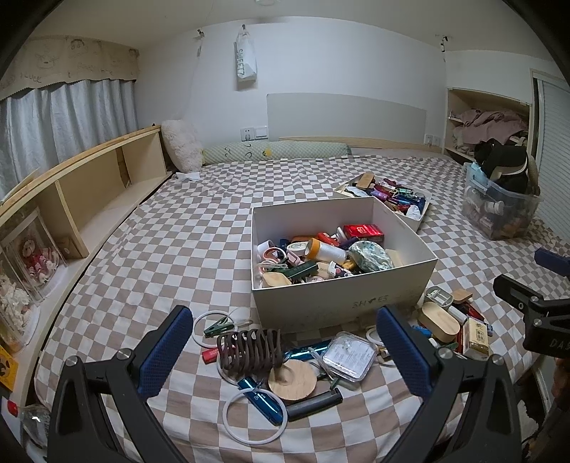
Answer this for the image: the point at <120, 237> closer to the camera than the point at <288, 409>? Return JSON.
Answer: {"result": false}
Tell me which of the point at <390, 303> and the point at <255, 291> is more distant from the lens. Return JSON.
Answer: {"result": "point at <390, 303>"}
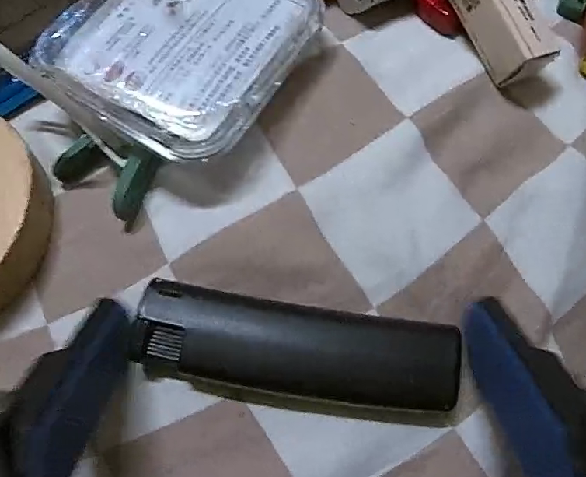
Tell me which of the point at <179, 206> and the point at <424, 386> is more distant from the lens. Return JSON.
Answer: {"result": "point at <179, 206>"}
